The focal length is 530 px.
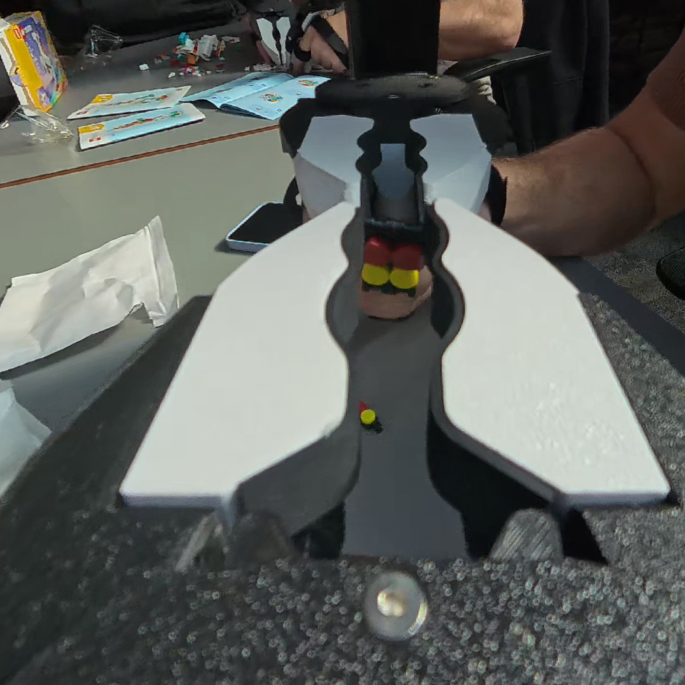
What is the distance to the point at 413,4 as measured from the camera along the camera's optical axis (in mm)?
212

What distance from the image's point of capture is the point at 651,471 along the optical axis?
6.6 cm

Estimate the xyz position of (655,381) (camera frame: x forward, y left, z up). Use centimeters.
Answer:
(7.6, -4.7, -0.5)

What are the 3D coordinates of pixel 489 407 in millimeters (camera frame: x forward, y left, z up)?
(75, -21, -8)

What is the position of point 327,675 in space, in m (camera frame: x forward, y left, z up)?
(0.052, 0.001, -0.028)

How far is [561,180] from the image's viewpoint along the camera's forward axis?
0.36 metres

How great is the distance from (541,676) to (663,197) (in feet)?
1.41

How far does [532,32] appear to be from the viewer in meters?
1.02

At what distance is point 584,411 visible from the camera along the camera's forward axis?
7.3cm

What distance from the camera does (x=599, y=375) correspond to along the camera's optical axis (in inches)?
3.03

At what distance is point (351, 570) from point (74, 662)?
0.98 inches

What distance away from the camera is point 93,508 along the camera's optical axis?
2.77 inches

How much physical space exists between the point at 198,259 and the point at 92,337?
0.348 ft

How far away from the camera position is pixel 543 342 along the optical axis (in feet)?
0.27

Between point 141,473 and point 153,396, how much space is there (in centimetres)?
1.3

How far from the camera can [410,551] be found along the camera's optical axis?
25.2 centimetres
